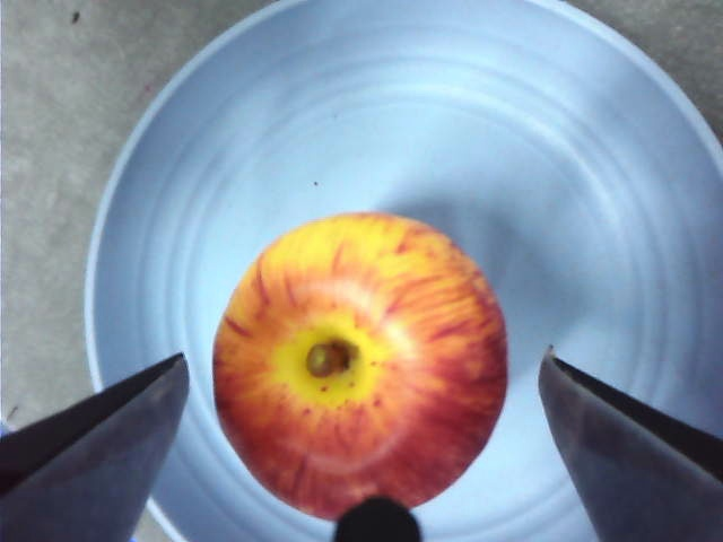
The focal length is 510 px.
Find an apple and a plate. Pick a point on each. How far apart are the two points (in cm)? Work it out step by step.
Apple: pixel (359, 347), depth: about 10.8 cm
Plate: pixel (503, 123), depth: about 15.5 cm
Offset across the image: about 7.4 cm
Depth offset = 15.5 - 10.8 = 4.7 cm
Straight-line distance = sqrt(offset across the image^2 + depth offset^2) = sqrt(7.4^2 + 4.7^2) = 8.8 cm
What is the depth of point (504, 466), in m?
0.156
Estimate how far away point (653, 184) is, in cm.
14.7
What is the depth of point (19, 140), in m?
0.202
